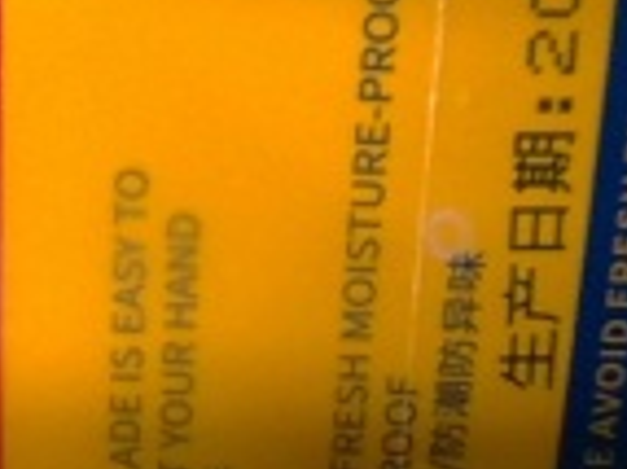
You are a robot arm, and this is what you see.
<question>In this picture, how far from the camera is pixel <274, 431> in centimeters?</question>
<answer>Approximately 7 cm.</answer>
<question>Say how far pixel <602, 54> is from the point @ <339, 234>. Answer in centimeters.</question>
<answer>Approximately 2 cm.</answer>
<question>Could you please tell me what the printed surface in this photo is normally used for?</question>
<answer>It appears to be product packaging, normally used to hold a product and give information about it.</answer>
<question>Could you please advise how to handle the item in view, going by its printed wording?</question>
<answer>Keep it dry and handle it gently, as the wording mentions freshness and being moisture-proof.</answer>
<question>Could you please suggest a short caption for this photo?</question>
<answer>Close-up of printed packaging text</answer>
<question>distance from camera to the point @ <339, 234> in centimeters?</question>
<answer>Approximately 7 cm.</answer>
